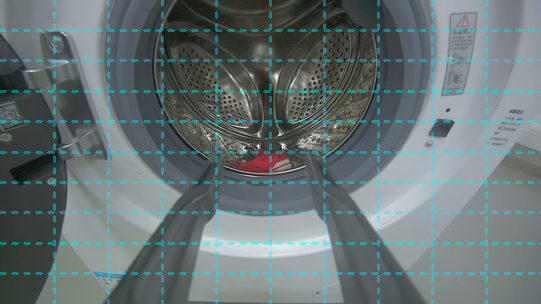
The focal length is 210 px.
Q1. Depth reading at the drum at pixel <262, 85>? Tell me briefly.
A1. 0.586 m or so.

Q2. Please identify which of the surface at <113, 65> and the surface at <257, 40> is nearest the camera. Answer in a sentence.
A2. It looks like the surface at <113, 65> is nearer.

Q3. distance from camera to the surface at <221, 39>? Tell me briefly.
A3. Roughly 0.518 m from the viewpoint.

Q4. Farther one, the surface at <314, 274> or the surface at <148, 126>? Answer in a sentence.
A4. The surface at <314, 274> is the farther one.

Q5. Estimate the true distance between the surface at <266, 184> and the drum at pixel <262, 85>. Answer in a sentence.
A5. I get 0.331 m.

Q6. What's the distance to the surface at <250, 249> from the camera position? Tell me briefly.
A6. Around 0.352 m.

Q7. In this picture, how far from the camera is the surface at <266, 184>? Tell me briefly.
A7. About 0.356 m.

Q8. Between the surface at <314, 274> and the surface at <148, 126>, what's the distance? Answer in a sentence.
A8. I get 0.377 m.

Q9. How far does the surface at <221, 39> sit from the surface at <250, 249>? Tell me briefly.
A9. 0.479 m or so.

